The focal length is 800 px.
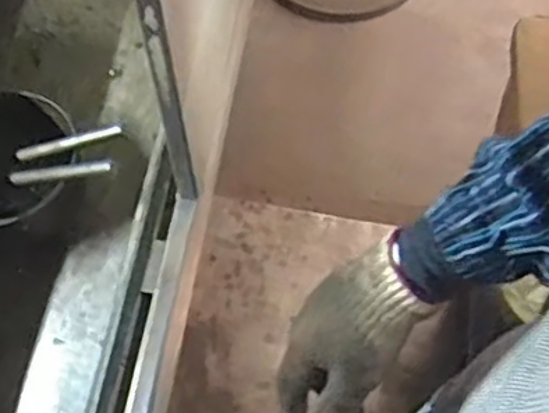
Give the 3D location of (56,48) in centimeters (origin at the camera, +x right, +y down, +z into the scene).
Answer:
(-30.1, -21.8, 108.1)

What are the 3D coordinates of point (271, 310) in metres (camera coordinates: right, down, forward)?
(-0.007, 0.203, 1.592)

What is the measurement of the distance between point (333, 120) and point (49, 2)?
0.947 m

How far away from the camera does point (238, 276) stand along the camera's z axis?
1625 mm

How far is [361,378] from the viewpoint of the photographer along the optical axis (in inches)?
20.77

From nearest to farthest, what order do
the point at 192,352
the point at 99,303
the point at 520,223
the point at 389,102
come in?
1. the point at 520,223
2. the point at 99,303
3. the point at 192,352
4. the point at 389,102

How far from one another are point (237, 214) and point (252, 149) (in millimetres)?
162

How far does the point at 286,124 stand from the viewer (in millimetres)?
1884

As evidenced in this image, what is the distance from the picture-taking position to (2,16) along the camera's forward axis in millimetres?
1096

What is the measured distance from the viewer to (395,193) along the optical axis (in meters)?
1.790

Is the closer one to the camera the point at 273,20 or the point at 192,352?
the point at 192,352

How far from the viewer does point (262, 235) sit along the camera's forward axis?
5.495ft

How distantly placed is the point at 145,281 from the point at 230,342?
0.718 meters

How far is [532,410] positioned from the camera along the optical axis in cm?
42.4

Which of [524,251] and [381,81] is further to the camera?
[381,81]

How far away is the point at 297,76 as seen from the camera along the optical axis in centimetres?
200.8

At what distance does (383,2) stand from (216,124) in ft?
4.912

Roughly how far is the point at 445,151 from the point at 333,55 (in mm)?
411

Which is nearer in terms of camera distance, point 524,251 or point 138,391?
point 524,251

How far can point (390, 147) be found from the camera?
1.901m

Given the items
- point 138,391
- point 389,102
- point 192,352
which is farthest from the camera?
point 389,102

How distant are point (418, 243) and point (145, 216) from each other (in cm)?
45.2

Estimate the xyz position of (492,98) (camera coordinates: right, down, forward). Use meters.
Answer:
(0.540, -0.268, 1.976)
